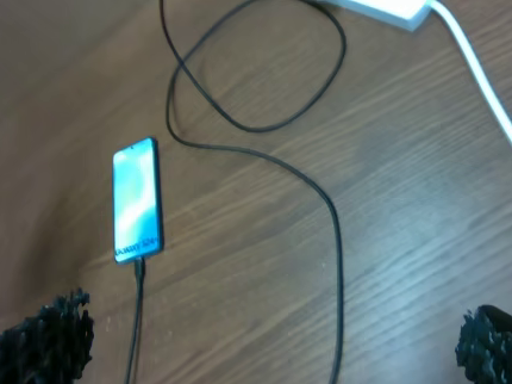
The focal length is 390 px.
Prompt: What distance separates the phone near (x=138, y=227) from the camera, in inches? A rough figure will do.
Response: ~19 inches

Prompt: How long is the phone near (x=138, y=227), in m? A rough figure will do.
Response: ~0.16 metres

